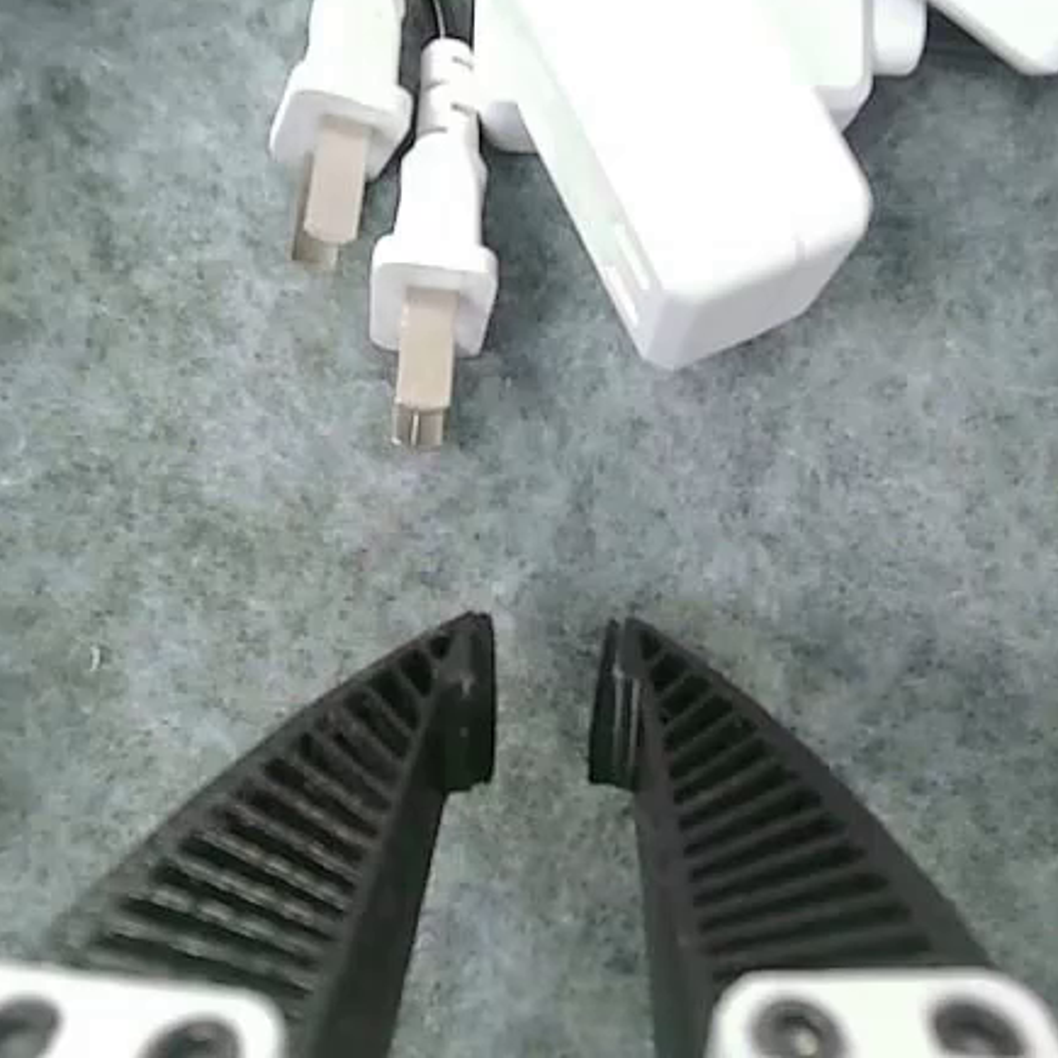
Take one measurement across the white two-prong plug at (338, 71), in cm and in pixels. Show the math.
True span ~ 1.3 cm
Edges: (301, 59), (408, 93)
Span in pixels = sqrt((408 - 301)**2 + (93 - 59)**2) = 112 px
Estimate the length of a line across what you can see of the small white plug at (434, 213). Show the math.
True span ~ 5.2 cm
Edges: (434, 42), (434, 446)
Span in pixels = 446 - 42 = 404 px
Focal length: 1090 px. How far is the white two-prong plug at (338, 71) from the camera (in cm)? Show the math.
Depth = focal length * true span / span in pixels = 1090 * 1.3 / 112 = 12.7 cm
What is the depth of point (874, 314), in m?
0.144
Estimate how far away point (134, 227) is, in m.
0.145
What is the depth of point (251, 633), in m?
0.137
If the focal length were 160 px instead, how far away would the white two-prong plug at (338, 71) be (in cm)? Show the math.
Depth = focal length * true span / span in pixels = 160 * 1.3 / 112 = 1.9 cm
